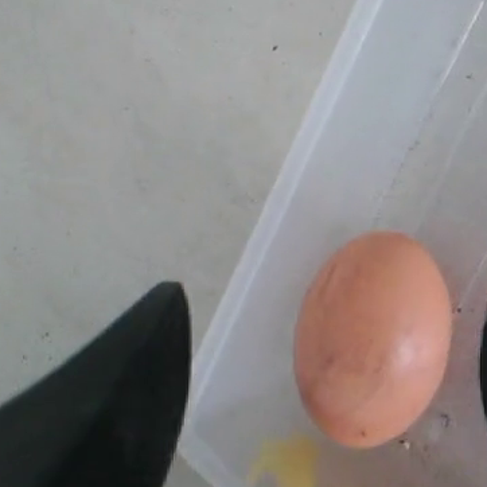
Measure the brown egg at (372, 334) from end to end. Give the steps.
Actual span ≈ 5.5 cm
Opposite edges: (351, 446), (393, 233)
Span in pixels = √((393 − 351)² + (446 − 233)²) = 217 px
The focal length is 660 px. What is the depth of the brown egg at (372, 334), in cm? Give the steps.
Depth = focal length × actual span / span in pixels = 660 × 5.5 / 217 = 16.7 cm
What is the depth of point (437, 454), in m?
0.201
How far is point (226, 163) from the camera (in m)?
0.247
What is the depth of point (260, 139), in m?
0.240
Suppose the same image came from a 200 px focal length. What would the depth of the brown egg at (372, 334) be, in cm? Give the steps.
Depth = focal length × actual span / span in pixels = 200 × 5.5 / 217 = 5.1 cm
